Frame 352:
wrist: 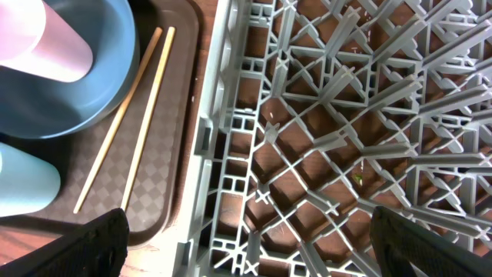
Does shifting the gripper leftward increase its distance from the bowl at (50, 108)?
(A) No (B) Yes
(A) No
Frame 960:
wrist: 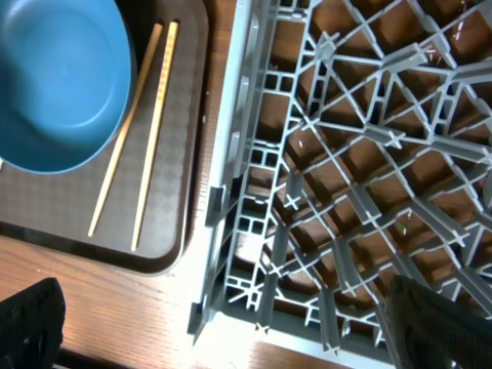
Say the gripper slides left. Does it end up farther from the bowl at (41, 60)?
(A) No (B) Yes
(A) No
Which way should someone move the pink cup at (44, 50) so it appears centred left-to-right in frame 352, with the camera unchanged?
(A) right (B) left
(A) right
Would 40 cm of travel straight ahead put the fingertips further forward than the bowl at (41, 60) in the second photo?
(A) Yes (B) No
(A) Yes
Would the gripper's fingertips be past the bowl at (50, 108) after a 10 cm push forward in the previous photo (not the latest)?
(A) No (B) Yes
(A) No
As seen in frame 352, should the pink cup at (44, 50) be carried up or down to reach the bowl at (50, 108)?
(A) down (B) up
(A) down
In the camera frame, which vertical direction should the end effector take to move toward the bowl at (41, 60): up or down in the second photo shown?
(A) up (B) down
(A) up
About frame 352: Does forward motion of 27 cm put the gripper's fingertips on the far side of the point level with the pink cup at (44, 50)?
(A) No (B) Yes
(B) Yes
